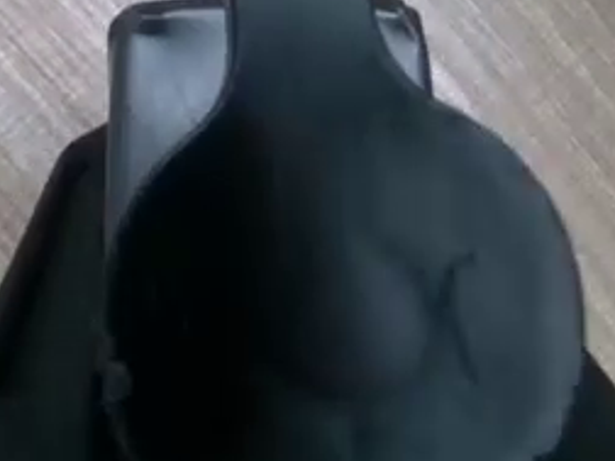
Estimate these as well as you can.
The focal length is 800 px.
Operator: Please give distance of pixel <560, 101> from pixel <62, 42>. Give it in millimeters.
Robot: 122 mm.
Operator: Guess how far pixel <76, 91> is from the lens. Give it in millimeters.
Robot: 176 mm.
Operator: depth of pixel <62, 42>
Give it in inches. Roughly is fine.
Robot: 7 in.
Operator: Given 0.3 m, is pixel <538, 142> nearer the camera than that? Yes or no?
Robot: Yes.
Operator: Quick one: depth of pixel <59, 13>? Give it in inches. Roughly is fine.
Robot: 7 in.
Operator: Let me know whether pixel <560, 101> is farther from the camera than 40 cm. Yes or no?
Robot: No.
